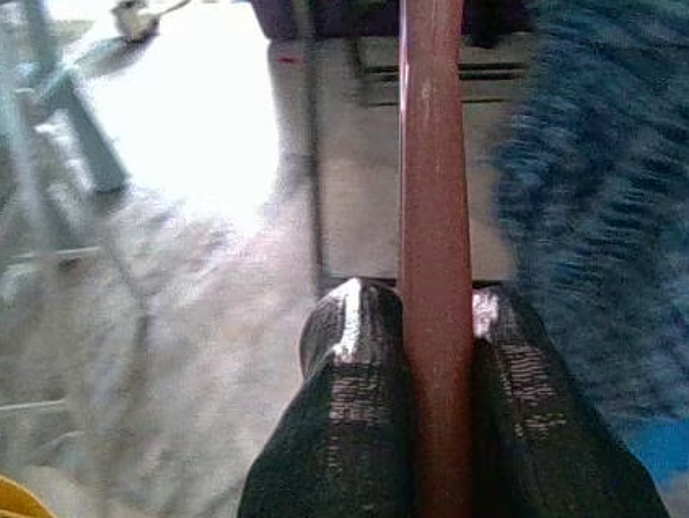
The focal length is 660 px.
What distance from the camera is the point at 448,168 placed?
90 mm

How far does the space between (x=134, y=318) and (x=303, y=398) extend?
1.132 metres

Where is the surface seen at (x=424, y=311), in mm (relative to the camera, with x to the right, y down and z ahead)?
(10, 6, 80)

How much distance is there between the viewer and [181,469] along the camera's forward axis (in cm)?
91.1

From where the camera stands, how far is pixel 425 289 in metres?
0.082

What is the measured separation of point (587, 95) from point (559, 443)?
1.325 ft

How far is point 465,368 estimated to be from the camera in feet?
0.252

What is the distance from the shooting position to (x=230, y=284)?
1.188 m

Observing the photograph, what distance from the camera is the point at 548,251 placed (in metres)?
0.505

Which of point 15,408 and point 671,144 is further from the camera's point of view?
point 15,408

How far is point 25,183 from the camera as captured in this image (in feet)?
2.535

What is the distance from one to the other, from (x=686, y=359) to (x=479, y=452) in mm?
390

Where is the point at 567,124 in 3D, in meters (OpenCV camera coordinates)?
(0.153, -0.092, 0.446)

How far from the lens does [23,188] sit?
772 mm

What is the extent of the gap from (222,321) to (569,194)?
30.08 inches

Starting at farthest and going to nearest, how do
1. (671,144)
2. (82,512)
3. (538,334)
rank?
(82,512) > (671,144) > (538,334)

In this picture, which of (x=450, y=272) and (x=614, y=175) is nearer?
(x=450, y=272)

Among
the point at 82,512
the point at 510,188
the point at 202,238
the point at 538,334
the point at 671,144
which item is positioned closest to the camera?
the point at 538,334

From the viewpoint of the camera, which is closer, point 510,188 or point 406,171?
point 406,171

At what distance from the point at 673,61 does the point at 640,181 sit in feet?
0.237

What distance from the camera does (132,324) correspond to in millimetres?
1130

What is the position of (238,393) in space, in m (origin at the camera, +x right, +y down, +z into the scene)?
(-0.159, 0.204, 1.001)
